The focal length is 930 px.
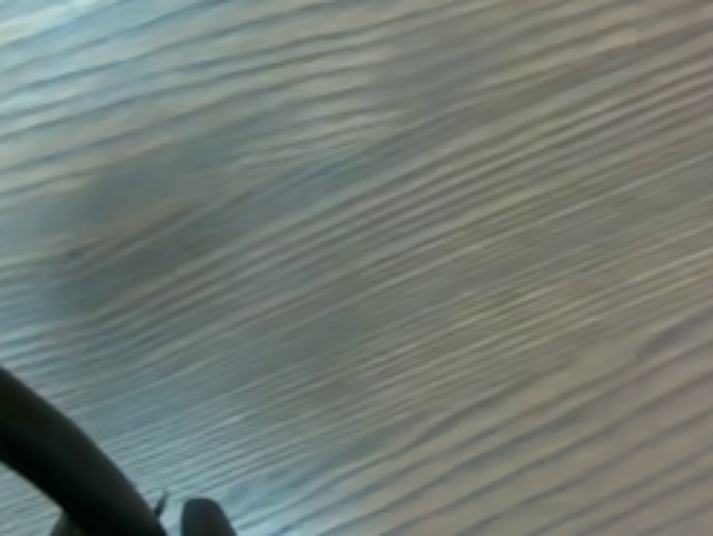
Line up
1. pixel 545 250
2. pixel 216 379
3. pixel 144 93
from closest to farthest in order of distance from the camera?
pixel 144 93, pixel 216 379, pixel 545 250

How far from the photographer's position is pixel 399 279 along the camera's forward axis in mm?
309

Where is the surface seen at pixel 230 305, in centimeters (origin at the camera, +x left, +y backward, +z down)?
(4.0, -29.4, 1.2)

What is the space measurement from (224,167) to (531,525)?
0.160 m

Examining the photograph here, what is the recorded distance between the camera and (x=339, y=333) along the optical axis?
0.306m

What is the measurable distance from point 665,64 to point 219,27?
0.147 metres

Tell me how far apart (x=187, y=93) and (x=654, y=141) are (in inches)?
6.07

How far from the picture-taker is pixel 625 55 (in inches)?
12.52

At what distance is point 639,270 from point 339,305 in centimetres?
10.2

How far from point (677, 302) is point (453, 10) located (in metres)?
0.124

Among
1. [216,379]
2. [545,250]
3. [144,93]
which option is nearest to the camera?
[144,93]

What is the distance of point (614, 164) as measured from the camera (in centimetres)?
32.3

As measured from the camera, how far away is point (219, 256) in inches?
11.45

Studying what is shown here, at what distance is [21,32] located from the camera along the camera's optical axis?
263mm

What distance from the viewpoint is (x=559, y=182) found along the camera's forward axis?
31.9 centimetres

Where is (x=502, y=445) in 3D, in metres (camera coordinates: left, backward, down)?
(-0.046, -0.328, 0.058)

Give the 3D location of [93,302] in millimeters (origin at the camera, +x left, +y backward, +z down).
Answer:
(82, -282, 11)

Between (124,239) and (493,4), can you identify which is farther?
(493,4)

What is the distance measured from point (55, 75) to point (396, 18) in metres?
0.108

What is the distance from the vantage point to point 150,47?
0.274 metres

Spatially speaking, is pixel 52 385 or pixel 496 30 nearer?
pixel 52 385

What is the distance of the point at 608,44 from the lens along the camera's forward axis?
316mm

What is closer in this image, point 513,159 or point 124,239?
point 124,239
